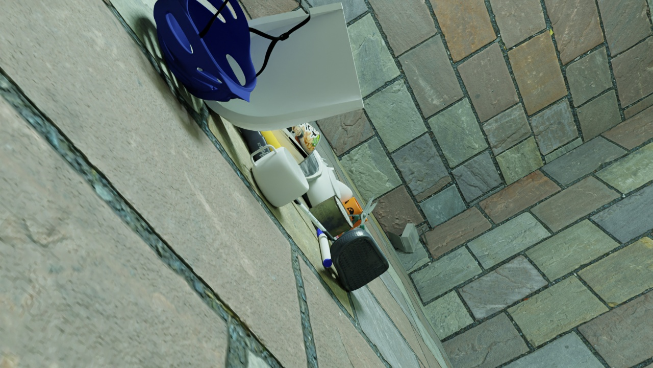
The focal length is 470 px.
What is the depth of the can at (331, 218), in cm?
111.3
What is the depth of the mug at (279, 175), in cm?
82.3
